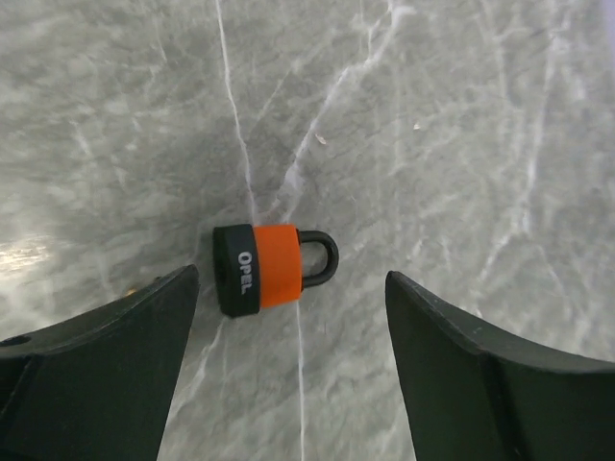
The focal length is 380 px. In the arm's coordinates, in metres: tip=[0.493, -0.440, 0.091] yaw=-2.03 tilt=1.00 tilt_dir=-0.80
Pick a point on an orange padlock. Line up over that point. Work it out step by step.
Orange padlock: pixel (271, 272)
Going straight down, the gripper lands at: (256, 271)
Offset right in the image ≈ 0.008 m
Offset up in the image ≈ 0.000 m
Image right, in the arm's axes = (cos(yaw), sin(yaw)) = (cos(-2.03), sin(-2.03)) = (-0.443, -0.896)
Image up, in the arm's axes = (-sin(yaw), cos(yaw)) = (0.896, -0.443)
Move = offset right × image right + offset up × image up = 0.008 × (-0.443, -0.896) + 0.000 × (0.896, -0.443) = (-0.004, -0.007) m
Target = tip + move = (0.493, -0.440) + (-0.004, -0.007) = (0.489, -0.447) m
Distance to move = √((-0.004)² + (-0.007)²) = 0.008 m
Lined up before the move (within 0.02 m)? 0.008 < 0.02, so yes
